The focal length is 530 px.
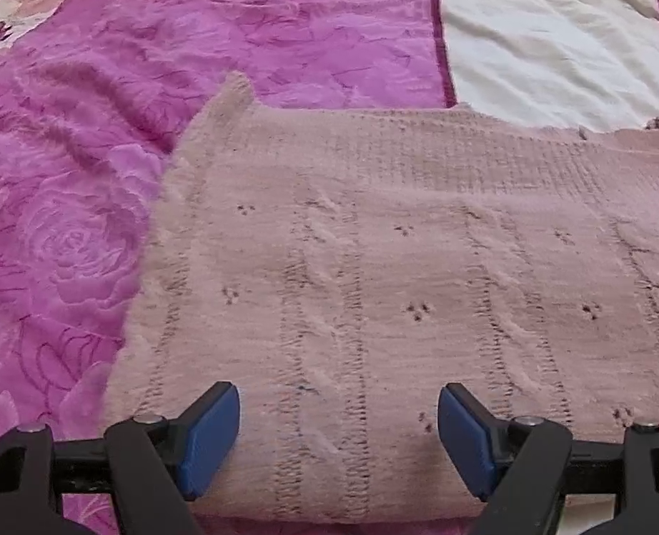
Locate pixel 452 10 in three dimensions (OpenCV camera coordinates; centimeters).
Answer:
(11.1, -23.5, 44.0)

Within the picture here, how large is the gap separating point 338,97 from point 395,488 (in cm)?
26.3

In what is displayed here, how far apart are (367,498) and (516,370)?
0.242 ft

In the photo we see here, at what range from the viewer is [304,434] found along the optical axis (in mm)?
174

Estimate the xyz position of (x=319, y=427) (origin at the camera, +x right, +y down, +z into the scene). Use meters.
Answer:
(-0.004, 0.054, 0.176)

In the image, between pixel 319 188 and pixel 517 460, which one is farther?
pixel 319 188

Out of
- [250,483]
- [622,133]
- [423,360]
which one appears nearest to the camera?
[250,483]

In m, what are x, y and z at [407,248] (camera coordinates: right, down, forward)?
(0.033, -0.008, 0.230)

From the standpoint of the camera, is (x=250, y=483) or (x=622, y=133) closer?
(x=250, y=483)

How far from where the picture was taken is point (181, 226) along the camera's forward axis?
0.222 metres

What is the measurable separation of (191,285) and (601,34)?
1.482 feet

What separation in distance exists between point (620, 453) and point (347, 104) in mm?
295

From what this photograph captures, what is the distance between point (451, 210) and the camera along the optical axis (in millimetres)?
254

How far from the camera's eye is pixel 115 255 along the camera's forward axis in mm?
250

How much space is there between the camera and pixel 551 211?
9.78 inches

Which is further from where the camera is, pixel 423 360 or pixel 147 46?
pixel 147 46

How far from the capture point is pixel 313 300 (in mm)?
214

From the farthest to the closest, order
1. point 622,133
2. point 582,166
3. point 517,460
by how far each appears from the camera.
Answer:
point 622,133
point 582,166
point 517,460

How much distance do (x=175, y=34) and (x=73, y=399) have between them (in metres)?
0.320

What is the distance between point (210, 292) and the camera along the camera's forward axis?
21.0 centimetres

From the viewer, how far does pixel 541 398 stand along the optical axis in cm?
18.1

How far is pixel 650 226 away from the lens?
9.27 inches

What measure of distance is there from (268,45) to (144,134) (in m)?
0.142
